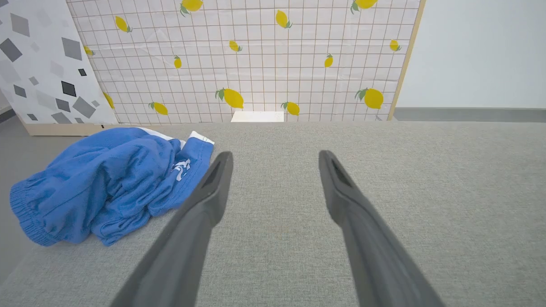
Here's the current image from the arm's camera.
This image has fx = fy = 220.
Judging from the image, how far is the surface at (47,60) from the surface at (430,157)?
~1342 mm.

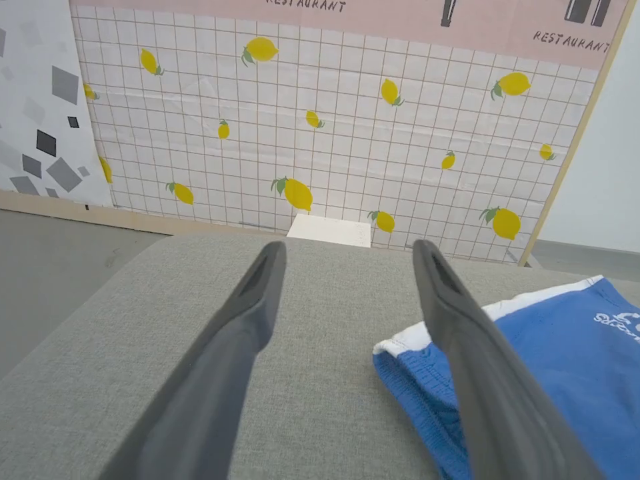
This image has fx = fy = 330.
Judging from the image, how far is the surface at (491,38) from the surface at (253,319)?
~840 mm.

